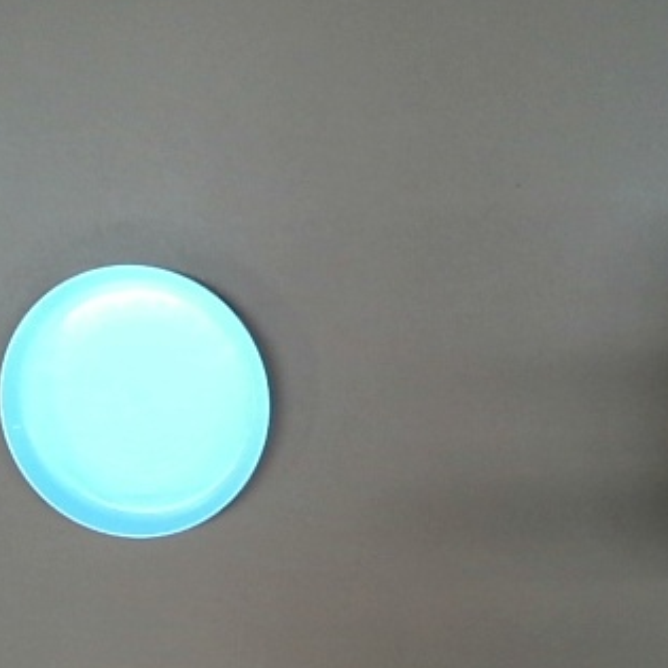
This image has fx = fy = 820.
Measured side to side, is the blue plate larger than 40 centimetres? no
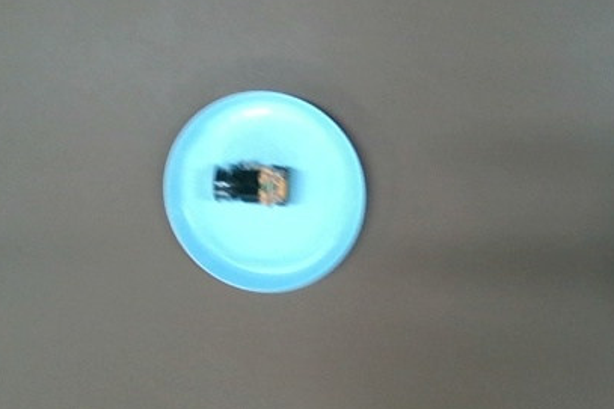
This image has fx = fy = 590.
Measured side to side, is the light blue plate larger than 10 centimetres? yes
